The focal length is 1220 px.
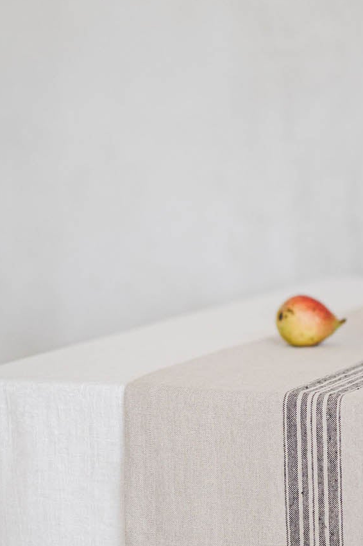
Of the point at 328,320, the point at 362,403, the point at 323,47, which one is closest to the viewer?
the point at 362,403

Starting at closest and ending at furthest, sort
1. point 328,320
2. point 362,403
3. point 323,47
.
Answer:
point 362,403
point 328,320
point 323,47

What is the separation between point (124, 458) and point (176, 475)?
0.08 m

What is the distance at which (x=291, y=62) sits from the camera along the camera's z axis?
2.89m

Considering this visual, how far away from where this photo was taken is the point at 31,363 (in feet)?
5.58

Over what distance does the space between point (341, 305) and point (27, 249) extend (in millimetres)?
994

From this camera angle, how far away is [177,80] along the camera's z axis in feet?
9.55

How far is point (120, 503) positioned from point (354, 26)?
66.9 inches

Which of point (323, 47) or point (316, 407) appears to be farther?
point (323, 47)

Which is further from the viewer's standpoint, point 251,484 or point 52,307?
point 52,307

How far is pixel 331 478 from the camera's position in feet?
4.44

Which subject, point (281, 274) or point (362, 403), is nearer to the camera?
point (362, 403)

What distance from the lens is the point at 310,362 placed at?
1.62 m

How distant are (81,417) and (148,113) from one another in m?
1.53

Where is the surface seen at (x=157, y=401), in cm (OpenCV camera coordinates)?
(-3, 15, 146)

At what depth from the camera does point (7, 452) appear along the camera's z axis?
1550 millimetres

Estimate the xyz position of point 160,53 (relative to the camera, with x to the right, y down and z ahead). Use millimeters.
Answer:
(-48, -519, 2911)

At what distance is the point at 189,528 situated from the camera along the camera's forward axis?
143 cm

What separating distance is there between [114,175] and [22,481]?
1.48m

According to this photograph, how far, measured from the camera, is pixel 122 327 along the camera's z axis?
299cm

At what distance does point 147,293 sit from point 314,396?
1.59 m

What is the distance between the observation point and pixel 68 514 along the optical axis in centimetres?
151

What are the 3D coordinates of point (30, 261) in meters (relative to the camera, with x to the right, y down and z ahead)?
(-0.36, -0.03, 2.95)
